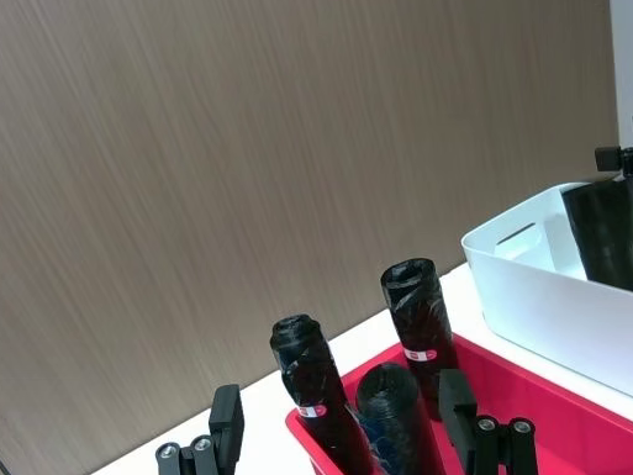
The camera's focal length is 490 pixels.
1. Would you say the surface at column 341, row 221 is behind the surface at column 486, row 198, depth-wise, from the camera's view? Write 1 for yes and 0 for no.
0
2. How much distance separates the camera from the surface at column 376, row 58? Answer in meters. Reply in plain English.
Looks like 0.608 metres.
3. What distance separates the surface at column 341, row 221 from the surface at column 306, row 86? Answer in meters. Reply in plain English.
Straight line: 0.173 metres.
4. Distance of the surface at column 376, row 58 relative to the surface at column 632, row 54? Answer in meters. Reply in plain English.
About 0.477 metres.
